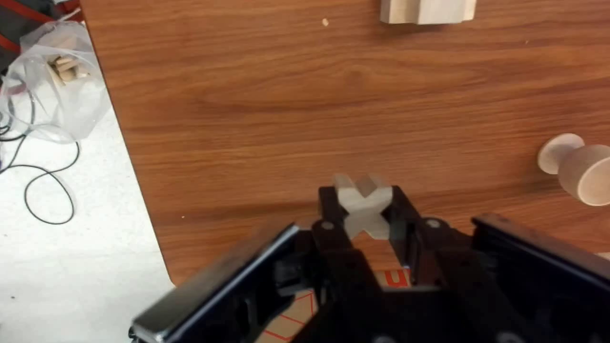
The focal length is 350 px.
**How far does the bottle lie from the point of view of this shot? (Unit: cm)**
I can't see the bottle here.

**depth from camera for the spot at pixel (386,165)
(Unit: cm)**
Estimated at 33.6 cm.

**Give the depth of the spot at pixel (523,156) relative to the camera. (Unit: cm)**
33.3 cm, roughly.

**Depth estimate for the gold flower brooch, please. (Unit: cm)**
There isn't a gold flower brooch in this view.

